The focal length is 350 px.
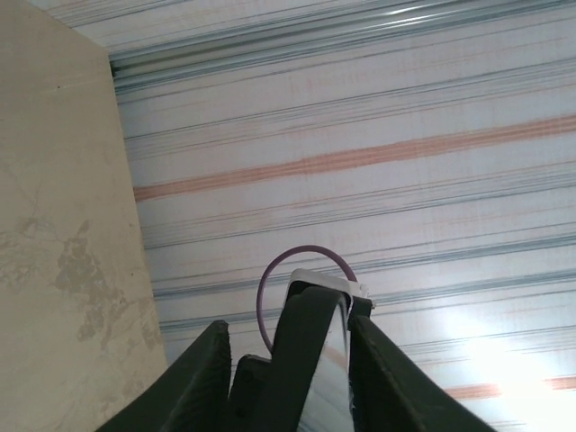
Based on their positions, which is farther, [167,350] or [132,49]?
[167,350]

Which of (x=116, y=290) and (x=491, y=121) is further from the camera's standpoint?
(x=491, y=121)

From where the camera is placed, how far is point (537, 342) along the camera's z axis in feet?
2.362

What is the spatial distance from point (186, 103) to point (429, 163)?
20.04 inches

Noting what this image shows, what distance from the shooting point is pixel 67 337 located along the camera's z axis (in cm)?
45.9

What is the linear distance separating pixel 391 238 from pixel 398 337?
21.2cm

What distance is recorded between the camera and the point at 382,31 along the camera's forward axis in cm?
67.3

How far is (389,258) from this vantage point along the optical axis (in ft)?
2.383

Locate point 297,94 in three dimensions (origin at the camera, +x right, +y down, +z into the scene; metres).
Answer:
(0.026, -0.239, 0.705)

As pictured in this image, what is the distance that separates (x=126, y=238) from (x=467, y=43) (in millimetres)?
742

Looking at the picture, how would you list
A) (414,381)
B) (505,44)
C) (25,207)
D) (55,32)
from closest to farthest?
1. (414,381)
2. (25,207)
3. (55,32)
4. (505,44)

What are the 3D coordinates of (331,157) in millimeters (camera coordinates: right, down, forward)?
(96, -115, 713)

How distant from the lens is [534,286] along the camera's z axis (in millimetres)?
709

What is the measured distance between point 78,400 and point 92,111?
17.34 inches

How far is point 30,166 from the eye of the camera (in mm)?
438

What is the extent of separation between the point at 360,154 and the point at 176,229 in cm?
41.6

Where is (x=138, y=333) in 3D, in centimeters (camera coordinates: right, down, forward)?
(-26.2, 21.5, 62.5)

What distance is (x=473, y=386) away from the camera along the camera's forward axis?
0.740 meters

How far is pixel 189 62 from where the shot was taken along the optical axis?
700 millimetres

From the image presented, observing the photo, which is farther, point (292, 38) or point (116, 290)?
point (292, 38)

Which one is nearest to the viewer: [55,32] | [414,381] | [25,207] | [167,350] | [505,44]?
[414,381]

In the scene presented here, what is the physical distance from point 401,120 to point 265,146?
0.908ft

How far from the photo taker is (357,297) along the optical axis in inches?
9.31
